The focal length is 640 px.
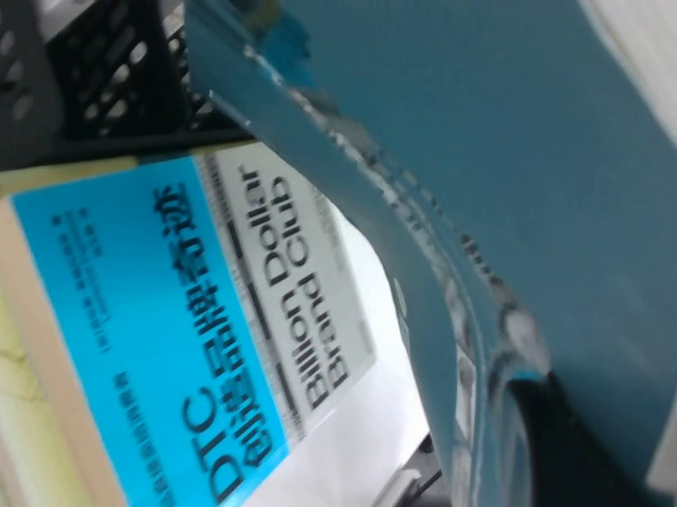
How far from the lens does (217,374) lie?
335 millimetres

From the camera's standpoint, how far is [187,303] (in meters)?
0.33

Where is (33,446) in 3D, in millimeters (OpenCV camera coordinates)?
(-125, 77, 268)

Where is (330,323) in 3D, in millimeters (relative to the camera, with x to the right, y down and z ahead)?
(-3, 42, 431)

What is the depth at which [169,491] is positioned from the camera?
29.1cm

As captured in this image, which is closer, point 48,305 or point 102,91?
point 48,305

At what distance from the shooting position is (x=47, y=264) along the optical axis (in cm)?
27.5

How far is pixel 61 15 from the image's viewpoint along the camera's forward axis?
0.31 meters

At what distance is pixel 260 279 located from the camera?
0.39 metres

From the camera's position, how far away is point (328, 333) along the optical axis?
0.43 metres

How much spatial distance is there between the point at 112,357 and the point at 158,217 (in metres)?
0.08

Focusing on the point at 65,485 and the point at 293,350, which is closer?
the point at 65,485

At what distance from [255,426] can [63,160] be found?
6.62 inches

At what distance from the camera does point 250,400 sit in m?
0.35

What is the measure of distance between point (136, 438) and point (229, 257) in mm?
120

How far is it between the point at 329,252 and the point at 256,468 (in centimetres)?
16.4

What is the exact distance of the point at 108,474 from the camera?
27.3 cm

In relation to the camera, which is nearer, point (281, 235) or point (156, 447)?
point (156, 447)

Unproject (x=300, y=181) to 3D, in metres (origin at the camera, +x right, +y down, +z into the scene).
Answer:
(-0.023, -0.056, 0.441)

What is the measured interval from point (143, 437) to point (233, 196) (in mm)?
156

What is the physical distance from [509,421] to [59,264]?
0.750ft
